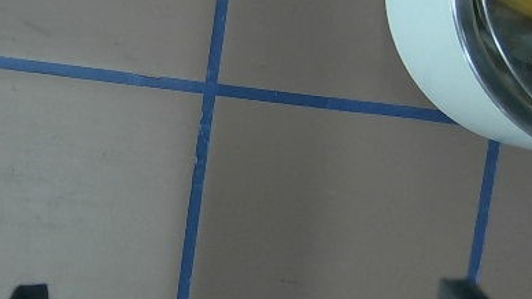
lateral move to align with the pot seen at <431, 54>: right 15.5 centimeters
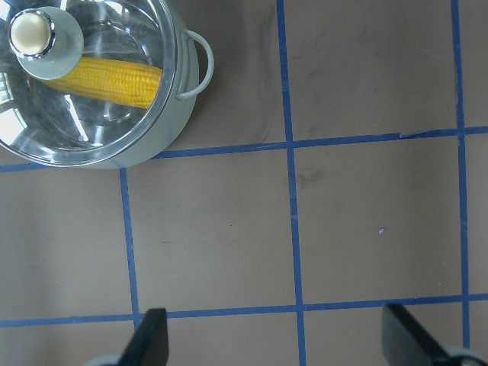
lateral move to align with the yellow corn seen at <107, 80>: left 17.3 centimeters
